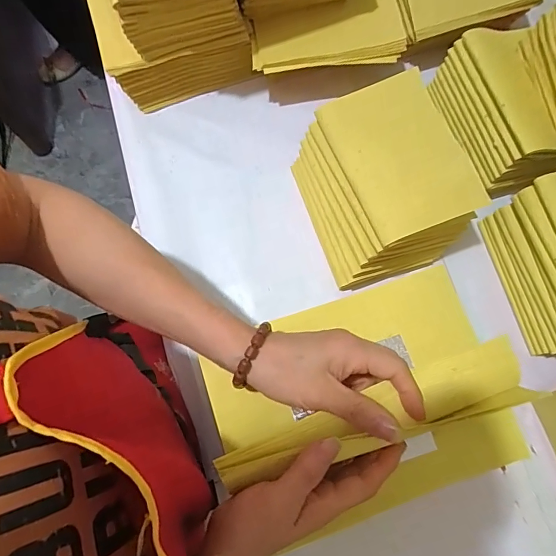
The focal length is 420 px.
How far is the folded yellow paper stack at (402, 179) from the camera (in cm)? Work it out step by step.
Endpoints: (353, 92), (424, 266)
Physical span ≈ 19.1 cm
Span in pixels = √((424 - 353)² + (266 - 92)²) = 188 px
Distance = focal length · physical span / span in pixels = 420 · 19.1 / 188 = 42.7 cm
